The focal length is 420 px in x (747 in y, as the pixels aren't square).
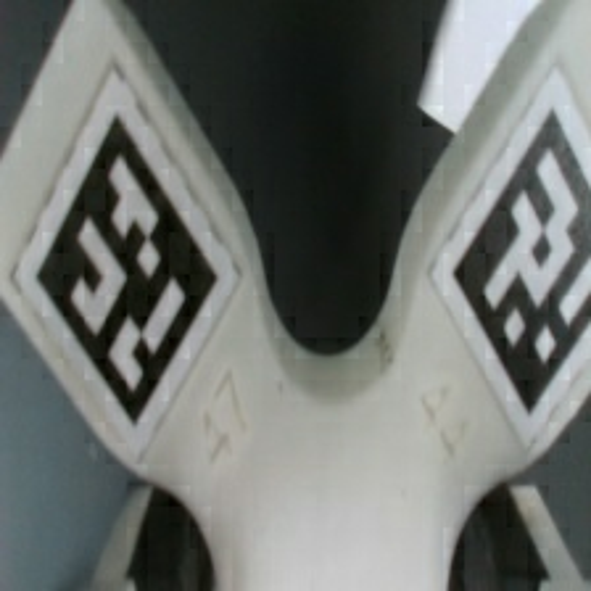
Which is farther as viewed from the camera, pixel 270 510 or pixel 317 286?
pixel 317 286

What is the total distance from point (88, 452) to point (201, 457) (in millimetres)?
90

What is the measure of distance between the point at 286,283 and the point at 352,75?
0.041m

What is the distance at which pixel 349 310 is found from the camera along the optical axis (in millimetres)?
133

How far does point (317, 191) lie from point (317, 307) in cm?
2.1

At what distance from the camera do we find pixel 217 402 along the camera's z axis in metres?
0.069

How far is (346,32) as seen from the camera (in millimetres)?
120

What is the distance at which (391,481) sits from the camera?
7.2 centimetres

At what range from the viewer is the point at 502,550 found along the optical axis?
6.9cm

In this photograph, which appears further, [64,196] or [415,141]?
[415,141]

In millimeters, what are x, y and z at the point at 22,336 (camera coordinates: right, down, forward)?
(-89, 8, 134)

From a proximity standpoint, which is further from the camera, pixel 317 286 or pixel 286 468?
pixel 317 286

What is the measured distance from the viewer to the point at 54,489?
14.3cm

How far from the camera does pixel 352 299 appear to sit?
0.133 metres

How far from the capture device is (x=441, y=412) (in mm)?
69

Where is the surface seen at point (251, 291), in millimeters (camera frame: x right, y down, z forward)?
(-7, 0, 65)

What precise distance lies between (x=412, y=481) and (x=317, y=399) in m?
0.018

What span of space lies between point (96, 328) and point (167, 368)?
0.011 m

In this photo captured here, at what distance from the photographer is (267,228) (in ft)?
0.422

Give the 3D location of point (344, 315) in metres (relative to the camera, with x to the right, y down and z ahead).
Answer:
(0.014, 0.004, 0.133)

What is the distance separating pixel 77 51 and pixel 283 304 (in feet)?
0.268
